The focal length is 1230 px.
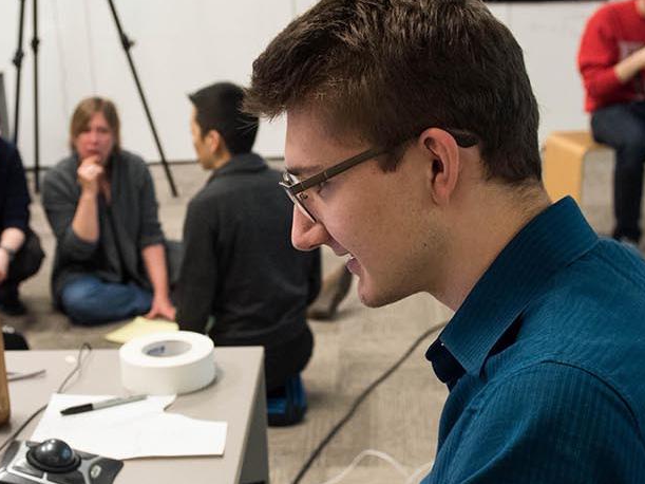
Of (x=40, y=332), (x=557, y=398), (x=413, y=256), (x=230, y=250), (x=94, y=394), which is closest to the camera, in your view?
(x=557, y=398)

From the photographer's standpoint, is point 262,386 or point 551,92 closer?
point 262,386

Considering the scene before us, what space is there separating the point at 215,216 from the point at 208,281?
17 centimetres

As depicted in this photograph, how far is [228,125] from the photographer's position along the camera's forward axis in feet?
10.1

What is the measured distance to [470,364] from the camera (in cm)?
107

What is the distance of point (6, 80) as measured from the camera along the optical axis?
6.65 meters

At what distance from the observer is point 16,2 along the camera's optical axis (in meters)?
6.51

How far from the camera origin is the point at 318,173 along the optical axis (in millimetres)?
1092

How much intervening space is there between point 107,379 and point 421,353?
77.5 inches

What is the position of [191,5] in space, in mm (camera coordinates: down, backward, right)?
(-1282, -6632, -712)

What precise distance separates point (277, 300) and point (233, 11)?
12.6 ft

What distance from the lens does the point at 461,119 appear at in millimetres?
1037

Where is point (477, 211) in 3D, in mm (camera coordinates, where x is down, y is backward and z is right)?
(-26, -1078, 134)

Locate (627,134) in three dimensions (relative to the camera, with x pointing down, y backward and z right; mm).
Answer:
(-408, -4782, 1157)

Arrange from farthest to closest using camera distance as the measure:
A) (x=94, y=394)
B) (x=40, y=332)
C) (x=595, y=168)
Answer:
1. (x=595, y=168)
2. (x=40, y=332)
3. (x=94, y=394)

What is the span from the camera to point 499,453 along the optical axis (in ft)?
3.02

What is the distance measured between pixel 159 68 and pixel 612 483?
237 inches

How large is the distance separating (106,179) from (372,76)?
9.61 ft

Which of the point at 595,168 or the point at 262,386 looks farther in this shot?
the point at 595,168

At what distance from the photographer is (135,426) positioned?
170 centimetres

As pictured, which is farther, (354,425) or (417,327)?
(417,327)

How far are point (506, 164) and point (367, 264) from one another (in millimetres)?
148

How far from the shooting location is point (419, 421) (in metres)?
3.23
